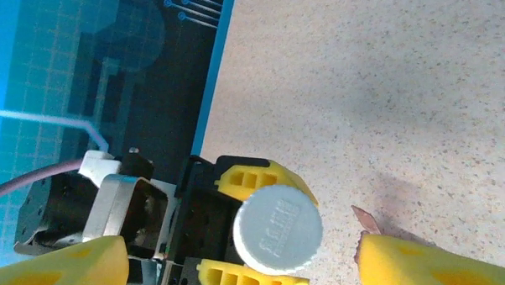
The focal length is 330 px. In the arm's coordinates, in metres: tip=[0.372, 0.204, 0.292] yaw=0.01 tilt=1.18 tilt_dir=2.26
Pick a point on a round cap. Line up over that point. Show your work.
Round cap: at (278, 223)
Where the gripper would land: right of the image
Offset right in the image ~ -0.041 m
Offset up in the image ~ 0.011 m
Image right, in the arm's axes = (cos(yaw), sin(yaw)) = (cos(0.01), sin(0.01)) = (1.000, 0.010)
Image up, in the arm's axes = (-sin(yaw), cos(yaw)) = (-0.010, 1.000)
Move = offset right * image right + offset up * image up = -0.041 * (1.000, 0.010) + 0.011 * (-0.010, 1.000) = (-0.041, 0.011) m
New position = tip + move = (0.372, 0.204) + (-0.041, 0.011) = (0.331, 0.215) m
Distance to move = sqrt((-0.041)**2 + 0.011**2) = 0.042 m
Lined up before the move (within 0.02 m)? 0.042 >= 0.02, so no
